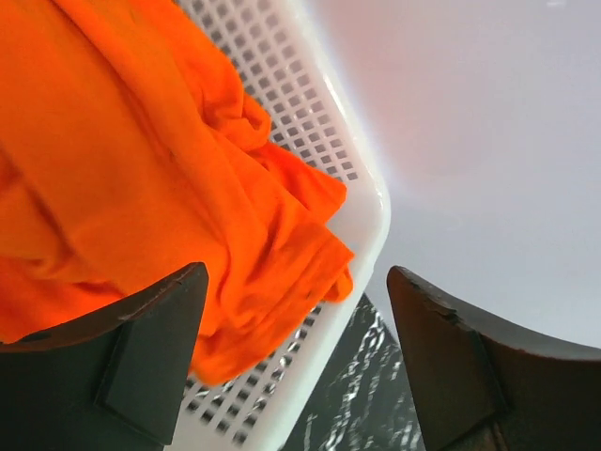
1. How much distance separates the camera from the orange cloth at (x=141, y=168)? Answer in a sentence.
The orange cloth lies at roughly 8.4 inches from the camera.
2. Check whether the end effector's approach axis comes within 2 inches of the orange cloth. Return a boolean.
false
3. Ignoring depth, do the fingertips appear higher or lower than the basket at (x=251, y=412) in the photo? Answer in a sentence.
The fingertips are higher in the photo.
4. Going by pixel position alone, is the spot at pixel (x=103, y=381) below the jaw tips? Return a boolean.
True.
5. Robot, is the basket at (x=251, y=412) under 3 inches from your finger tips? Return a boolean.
false
